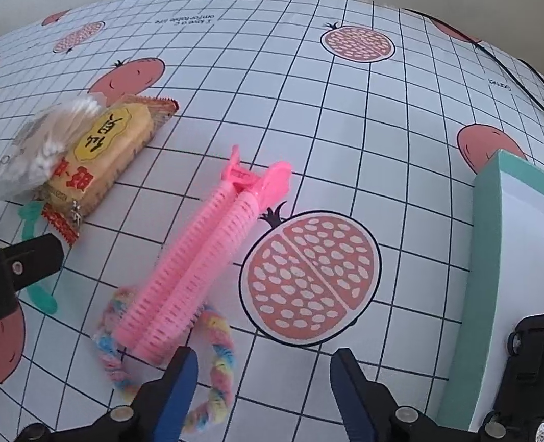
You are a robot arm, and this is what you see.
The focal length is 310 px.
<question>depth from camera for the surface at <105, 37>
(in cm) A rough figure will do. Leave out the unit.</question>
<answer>27</answer>
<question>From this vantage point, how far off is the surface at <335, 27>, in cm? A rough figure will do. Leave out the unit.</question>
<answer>25</answer>
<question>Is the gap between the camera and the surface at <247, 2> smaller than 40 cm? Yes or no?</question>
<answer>Yes.</answer>
